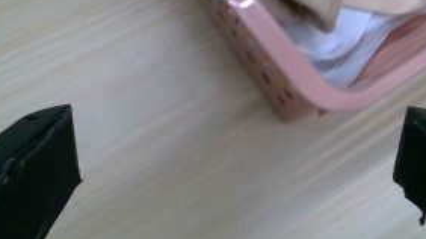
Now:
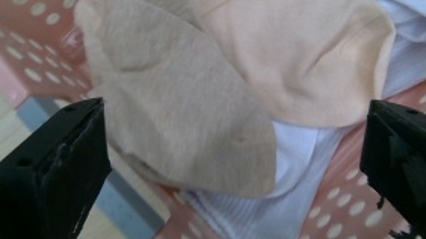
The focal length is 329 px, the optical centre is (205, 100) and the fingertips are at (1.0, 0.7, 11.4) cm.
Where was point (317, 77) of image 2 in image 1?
out of view
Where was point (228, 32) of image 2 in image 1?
out of view
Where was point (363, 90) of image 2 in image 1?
out of view
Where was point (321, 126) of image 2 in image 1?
[375, 10]
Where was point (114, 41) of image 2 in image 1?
out of view
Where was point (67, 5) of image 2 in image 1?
out of view
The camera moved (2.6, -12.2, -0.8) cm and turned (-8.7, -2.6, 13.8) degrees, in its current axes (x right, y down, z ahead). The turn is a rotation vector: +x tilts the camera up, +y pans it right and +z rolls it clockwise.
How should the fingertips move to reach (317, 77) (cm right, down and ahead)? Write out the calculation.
Match in image 1: out of view, so can't triangulate
Depth by eye ≈ 18.6 cm
Right of the camera = (x - centre x) × depth / focal length = (317 - 205) × 18.6 / 329 = 6.3 cm
Down from the camera = (y - centre y) × depth / focal length = (77 - 100) × 18.6 / 329 = -1.3 cm
Offset = (right, down, depth) - fingertips = (6.3, -1.3, 18.6) - (1.0, 0.7, 11.4) = (5.3, -2.0, 7.2) cm
Would the fingertips close on that exact spot? no
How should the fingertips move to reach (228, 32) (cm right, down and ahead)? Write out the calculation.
Match in image 1: out of view, so can't triangulate
Depth by eye ≈ 20.1 cm
Right of the camera = (x - centre x) × depth / focal length = (228 - 205) × 20.1 / 329 = 1.4 cm
Down from the camera = (y - centre y) × depth / focal length = (32 - 100) × 20.1 / 329 = -4.2 cm
Offset = (right, down, depth) - fingertips = (1.4, -4.2, 20.1) - (1.0, 0.7, 11.4) = (0.4, -4.9, 8.7) cm
Would the fingertips close on that exact spot? no
